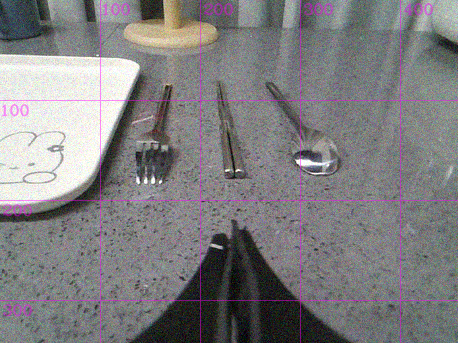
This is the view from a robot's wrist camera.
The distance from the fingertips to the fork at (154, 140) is 6.3 inches.
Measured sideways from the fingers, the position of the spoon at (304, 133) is 2.4 inches to the right.
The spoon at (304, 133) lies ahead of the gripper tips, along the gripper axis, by 7.2 inches.
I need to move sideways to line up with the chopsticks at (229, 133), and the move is 0.1 inches to the left.
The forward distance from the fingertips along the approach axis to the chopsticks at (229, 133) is 7.4 inches.
